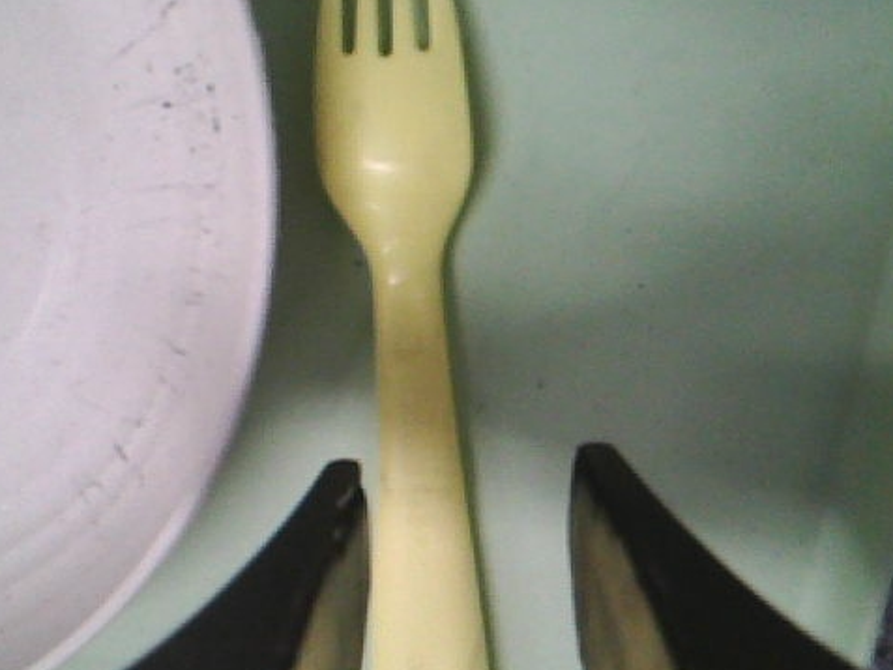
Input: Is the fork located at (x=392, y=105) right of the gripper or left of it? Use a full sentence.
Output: For alignment with the fork located at (x=392, y=105), the direction of travel is left.
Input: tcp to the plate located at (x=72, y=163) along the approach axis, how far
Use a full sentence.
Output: Looking down the gripper's axis, the fingertips are behind the plate located at (x=72, y=163) by 2in.
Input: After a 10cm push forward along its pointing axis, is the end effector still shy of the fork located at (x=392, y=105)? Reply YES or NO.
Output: NO
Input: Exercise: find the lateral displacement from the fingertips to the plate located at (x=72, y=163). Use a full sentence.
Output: In the left-right direction, the plate located at (x=72, y=163) is displaced from the claw by 3in left.
